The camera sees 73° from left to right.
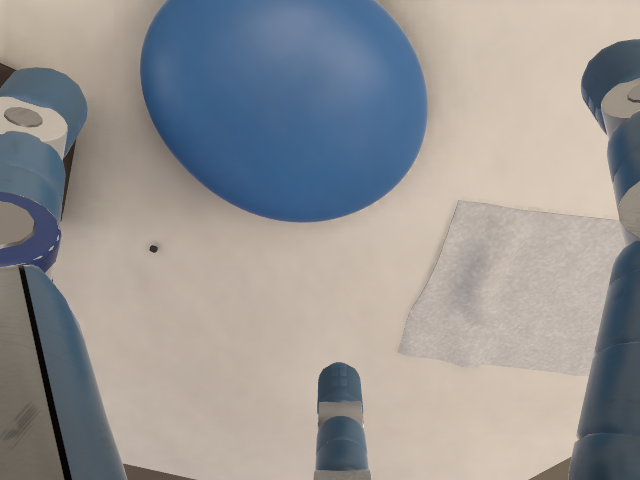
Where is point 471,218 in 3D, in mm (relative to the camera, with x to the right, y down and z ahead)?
(115, -16, 326)

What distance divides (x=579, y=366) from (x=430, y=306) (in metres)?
0.185

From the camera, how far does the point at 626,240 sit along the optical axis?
0.229ft

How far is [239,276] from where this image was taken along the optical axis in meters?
0.366

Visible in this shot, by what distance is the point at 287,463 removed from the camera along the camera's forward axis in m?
0.577

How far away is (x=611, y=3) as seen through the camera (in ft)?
0.777

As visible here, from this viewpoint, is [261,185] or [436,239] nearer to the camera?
[261,185]

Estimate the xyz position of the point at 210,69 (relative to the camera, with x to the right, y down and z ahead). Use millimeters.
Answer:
(-52, -81, 204)

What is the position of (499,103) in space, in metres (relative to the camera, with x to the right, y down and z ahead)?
(0.114, -0.087, 0.272)

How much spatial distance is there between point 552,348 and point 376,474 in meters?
0.317

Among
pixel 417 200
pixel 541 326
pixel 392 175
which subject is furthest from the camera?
pixel 541 326

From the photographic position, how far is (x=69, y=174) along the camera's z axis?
30.4 cm

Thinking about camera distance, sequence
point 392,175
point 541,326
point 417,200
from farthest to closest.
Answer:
1. point 541,326
2. point 417,200
3. point 392,175

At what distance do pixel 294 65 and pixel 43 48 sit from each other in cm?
16.2

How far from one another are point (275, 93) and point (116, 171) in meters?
0.157

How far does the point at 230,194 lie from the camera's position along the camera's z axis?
248 millimetres

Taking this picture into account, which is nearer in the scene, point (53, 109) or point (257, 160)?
point (53, 109)

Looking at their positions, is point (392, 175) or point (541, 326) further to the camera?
point (541, 326)

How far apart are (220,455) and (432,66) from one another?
53.4 centimetres

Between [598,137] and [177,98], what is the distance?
0.266m

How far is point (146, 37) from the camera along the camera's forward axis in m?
0.207

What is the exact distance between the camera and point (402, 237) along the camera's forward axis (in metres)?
0.339

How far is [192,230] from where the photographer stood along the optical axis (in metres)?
0.337
